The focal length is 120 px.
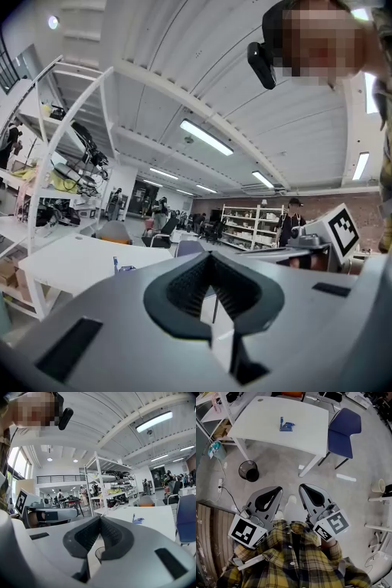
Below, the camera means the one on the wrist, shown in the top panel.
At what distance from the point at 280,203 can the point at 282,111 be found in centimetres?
352.1

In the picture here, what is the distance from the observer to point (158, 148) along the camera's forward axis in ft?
10.303

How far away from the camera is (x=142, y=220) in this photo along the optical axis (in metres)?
5.268

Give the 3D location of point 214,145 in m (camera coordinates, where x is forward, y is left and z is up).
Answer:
(2.158, -0.346, 0.998)

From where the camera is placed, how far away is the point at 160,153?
12.208 feet

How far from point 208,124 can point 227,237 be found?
4.675 m

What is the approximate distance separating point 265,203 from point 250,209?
76.9 cm

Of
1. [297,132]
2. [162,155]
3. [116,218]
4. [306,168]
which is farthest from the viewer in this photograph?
[116,218]

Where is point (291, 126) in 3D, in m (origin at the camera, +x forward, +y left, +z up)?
(1.436, -1.656, 1.224)

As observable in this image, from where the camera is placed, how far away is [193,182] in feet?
17.373

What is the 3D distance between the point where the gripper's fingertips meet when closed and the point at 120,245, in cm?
98.0

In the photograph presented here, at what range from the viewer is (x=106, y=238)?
50.17 inches

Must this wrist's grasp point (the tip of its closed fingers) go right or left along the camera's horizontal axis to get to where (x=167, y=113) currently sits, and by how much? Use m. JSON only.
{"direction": "left", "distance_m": 0.598}

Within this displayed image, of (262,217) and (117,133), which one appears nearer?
(117,133)

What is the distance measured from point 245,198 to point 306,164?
2.963 m

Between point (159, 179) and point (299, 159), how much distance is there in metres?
5.169

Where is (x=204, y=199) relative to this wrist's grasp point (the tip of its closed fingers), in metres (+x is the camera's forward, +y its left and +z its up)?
(5.946, -0.403, -0.131)

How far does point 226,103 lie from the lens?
150.5cm

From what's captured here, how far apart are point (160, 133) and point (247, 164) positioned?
256.7cm

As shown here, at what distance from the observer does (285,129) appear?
156.4 cm

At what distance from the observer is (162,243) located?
2178mm

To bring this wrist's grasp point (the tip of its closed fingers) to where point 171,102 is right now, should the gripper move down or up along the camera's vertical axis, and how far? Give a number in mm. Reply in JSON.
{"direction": "up", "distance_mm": 1706}

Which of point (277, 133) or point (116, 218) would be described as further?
point (116, 218)

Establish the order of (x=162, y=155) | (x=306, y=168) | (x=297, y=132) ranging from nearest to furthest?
(x=297, y=132) → (x=306, y=168) → (x=162, y=155)

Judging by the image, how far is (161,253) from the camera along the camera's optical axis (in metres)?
0.875

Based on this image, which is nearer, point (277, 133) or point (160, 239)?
point (277, 133)

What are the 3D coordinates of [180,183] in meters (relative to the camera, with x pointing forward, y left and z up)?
(5.314, 0.727, 0.548)
